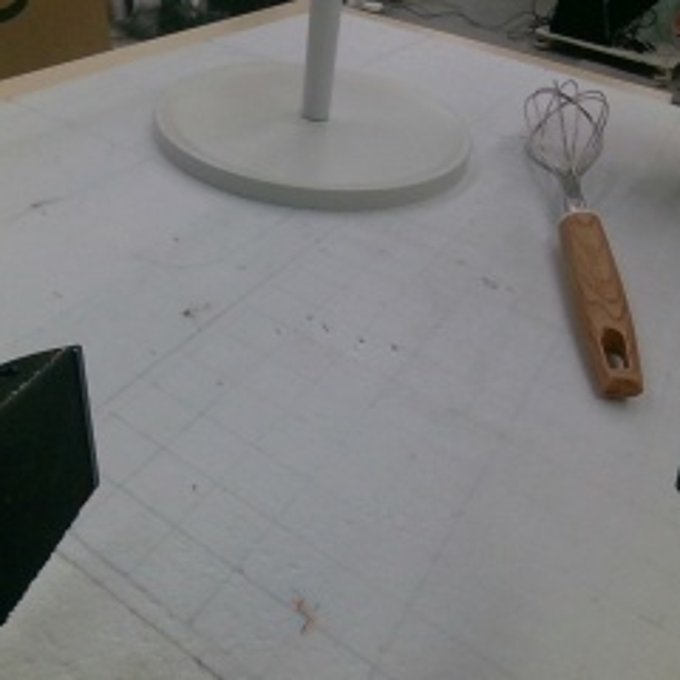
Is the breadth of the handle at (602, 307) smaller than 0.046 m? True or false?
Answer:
True
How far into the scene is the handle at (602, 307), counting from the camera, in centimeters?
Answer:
27.6 cm
